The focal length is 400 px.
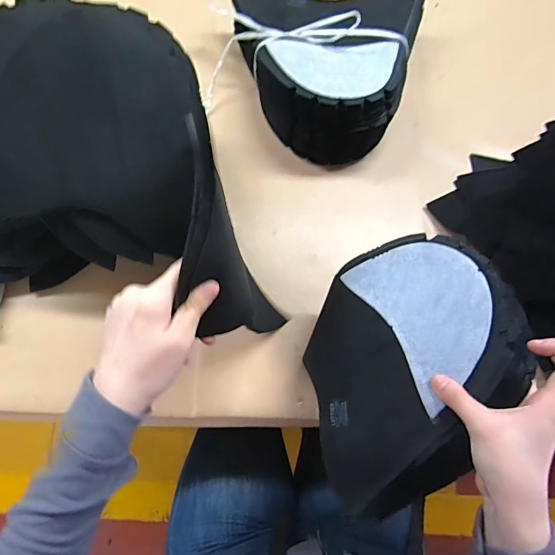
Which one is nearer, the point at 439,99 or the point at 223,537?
the point at 223,537

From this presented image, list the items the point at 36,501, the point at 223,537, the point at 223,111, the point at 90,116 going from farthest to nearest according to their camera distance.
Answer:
the point at 223,111 → the point at 223,537 → the point at 90,116 → the point at 36,501

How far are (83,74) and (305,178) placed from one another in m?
0.293

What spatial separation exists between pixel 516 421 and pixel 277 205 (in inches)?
14.61

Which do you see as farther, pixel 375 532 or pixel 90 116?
pixel 375 532

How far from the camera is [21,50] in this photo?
0.392 m

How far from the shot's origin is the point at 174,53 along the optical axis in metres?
0.437

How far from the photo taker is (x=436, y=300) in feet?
1.253

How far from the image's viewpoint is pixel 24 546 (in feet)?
0.877

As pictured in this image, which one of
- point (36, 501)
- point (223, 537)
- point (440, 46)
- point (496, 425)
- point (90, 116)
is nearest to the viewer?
point (36, 501)

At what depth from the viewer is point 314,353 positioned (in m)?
0.436

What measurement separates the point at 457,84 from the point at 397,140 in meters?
0.142

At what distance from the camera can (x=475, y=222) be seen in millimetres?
518

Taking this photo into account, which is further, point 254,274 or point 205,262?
point 254,274

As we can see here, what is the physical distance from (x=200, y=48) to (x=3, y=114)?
0.345 m

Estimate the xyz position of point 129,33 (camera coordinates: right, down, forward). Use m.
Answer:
(-0.147, -0.236, 0.414)

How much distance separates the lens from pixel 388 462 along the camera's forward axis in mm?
352

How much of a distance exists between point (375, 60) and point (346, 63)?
3.6 cm

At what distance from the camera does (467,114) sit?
632 mm

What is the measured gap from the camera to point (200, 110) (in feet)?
1.494

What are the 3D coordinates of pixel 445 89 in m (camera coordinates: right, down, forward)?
(0.241, -0.271, 0.648)

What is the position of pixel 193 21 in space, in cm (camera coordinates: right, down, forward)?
(-13.3, -38.8, 65.9)

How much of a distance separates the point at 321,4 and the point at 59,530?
0.659 m
